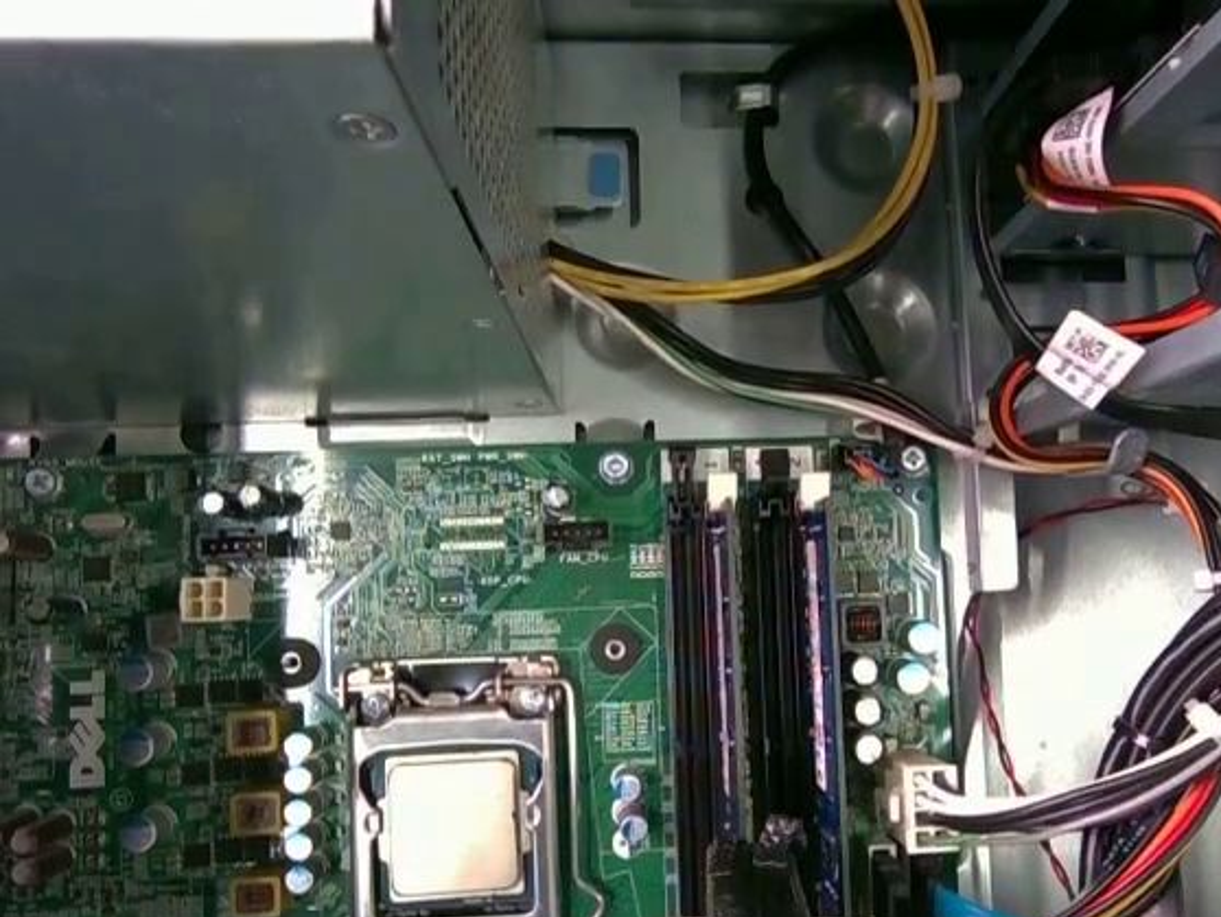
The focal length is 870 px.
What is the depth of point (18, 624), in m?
0.198
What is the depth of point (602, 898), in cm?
20.0
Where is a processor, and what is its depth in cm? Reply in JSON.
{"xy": [451, 828], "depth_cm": 19.6}
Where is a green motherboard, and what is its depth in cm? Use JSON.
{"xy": [502, 570], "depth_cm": 20.6}
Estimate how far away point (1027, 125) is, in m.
0.174
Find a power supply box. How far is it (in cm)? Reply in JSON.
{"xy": [241, 217], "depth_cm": 9.9}
